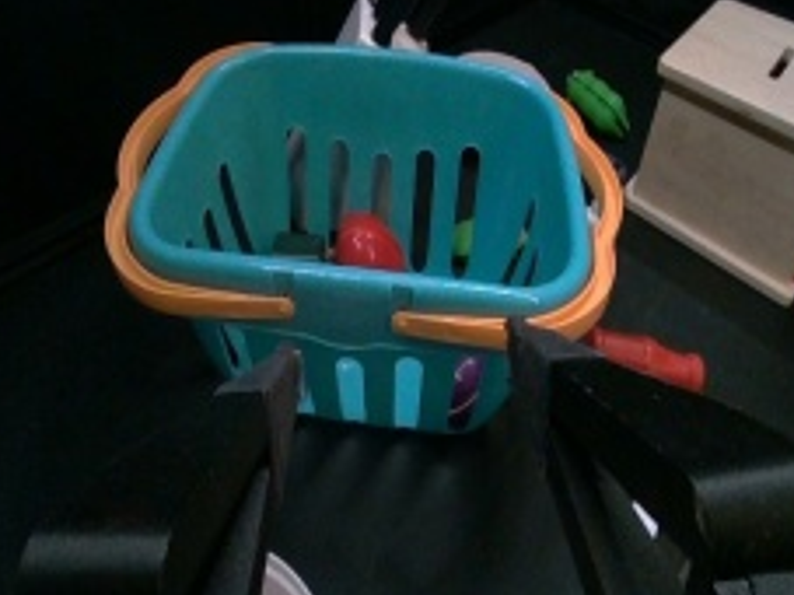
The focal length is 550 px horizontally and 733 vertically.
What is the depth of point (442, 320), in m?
0.25
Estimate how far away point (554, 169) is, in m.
0.31
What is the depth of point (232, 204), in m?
0.38
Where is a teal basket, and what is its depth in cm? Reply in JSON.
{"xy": [271, 141], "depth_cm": 40.1}
